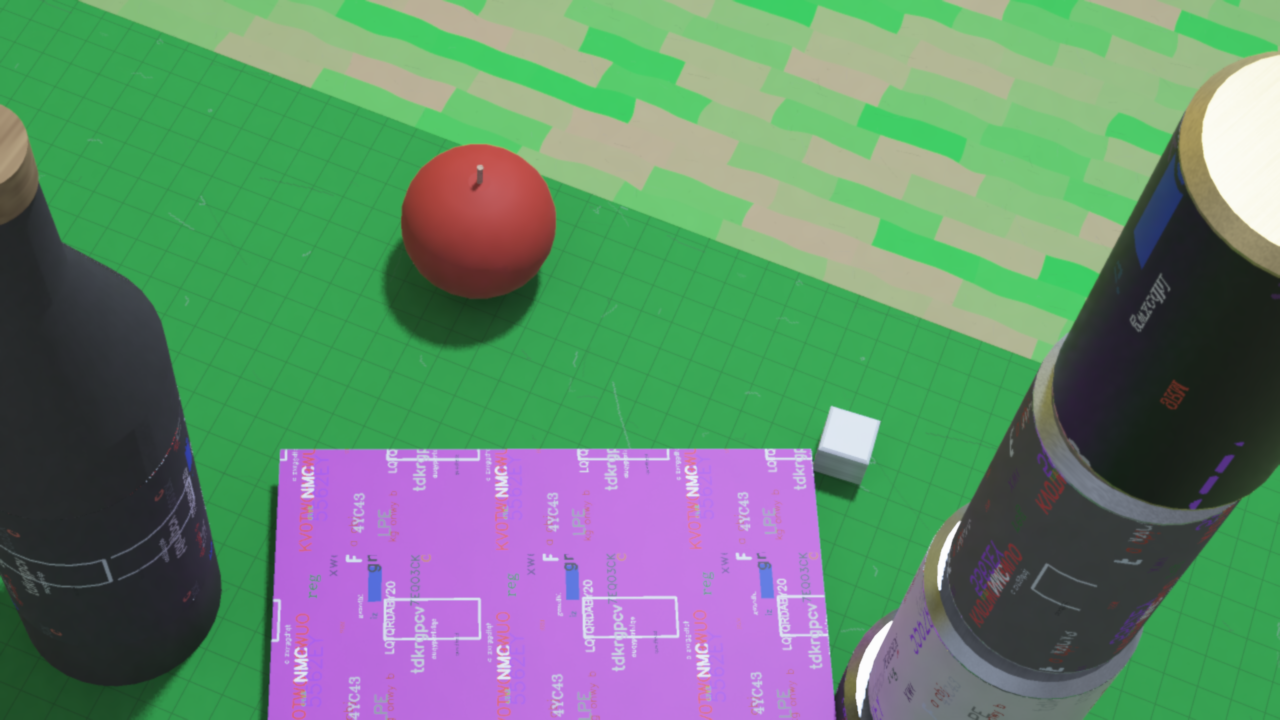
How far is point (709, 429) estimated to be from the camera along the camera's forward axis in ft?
2.840

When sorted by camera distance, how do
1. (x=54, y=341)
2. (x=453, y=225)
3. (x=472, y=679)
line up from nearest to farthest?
(x=54, y=341)
(x=472, y=679)
(x=453, y=225)

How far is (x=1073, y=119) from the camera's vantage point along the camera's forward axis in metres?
1.917

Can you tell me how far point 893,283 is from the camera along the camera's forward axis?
71.44 inches

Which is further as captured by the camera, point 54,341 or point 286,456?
point 286,456

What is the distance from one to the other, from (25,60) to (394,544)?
11.64 inches

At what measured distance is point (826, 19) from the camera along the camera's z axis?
6.399 ft

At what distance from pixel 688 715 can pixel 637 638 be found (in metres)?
0.036

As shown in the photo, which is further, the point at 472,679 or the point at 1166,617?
the point at 1166,617

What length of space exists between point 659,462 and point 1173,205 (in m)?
0.382

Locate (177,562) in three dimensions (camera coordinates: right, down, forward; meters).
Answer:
(-0.162, 0.071, 0.733)

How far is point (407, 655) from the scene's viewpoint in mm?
787

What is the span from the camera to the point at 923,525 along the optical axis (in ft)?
2.796

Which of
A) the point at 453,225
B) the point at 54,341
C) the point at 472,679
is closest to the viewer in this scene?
the point at 54,341

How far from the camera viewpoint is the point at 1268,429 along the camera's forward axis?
518 mm

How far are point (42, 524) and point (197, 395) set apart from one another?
7.64 inches

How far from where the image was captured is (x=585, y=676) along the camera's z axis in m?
0.789

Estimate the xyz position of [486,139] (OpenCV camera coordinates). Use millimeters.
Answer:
(-136, -195, 1853)

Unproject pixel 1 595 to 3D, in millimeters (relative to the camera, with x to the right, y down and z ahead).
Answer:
(-246, 91, 805)

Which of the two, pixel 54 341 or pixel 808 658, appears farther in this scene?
pixel 808 658

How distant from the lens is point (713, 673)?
79.3cm

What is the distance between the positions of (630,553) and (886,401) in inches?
5.43

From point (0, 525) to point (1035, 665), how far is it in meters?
0.334
